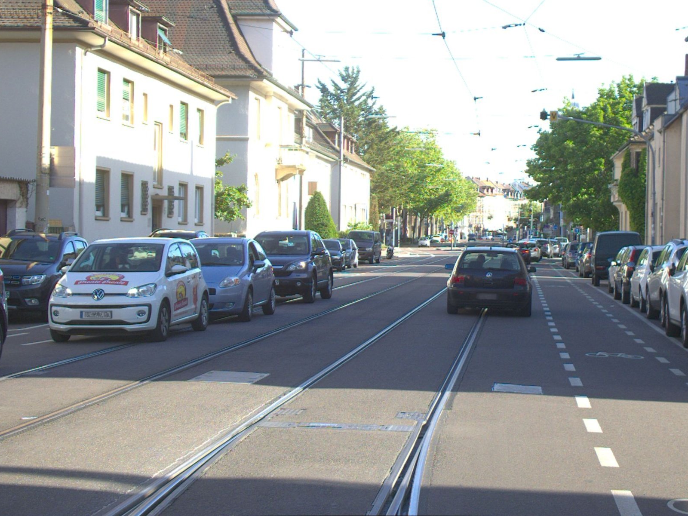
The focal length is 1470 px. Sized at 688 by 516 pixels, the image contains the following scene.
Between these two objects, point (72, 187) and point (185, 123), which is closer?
point (72, 187)

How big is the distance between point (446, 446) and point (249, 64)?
182ft

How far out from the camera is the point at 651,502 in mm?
8839

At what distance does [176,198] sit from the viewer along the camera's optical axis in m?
49.8

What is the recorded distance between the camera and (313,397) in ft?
46.4

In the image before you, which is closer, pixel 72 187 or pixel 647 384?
pixel 647 384

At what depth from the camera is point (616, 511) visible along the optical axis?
27.7 feet

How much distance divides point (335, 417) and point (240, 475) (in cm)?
314

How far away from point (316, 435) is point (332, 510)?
10.1 feet

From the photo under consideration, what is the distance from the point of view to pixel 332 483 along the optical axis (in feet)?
30.0

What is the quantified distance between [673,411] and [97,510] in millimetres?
7091

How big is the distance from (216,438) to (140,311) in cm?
931

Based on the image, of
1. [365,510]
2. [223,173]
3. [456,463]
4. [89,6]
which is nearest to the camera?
[365,510]

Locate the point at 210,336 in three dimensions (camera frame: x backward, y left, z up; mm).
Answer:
(-21641, 1966, -1137)

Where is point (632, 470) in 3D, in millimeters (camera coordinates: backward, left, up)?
(-10105, -1980, -1450)

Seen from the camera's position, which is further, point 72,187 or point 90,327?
point 72,187

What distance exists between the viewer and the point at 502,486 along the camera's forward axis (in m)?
9.37

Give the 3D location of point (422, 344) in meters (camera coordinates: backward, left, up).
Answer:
(-21.10, -1.13, -1.22)

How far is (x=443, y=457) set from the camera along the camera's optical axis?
1037 centimetres

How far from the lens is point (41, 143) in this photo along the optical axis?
1582 inches

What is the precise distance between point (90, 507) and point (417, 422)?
4594 mm

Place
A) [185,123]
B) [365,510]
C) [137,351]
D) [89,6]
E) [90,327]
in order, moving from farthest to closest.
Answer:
[185,123], [89,6], [90,327], [137,351], [365,510]

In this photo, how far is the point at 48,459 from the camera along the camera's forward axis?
32.0 ft
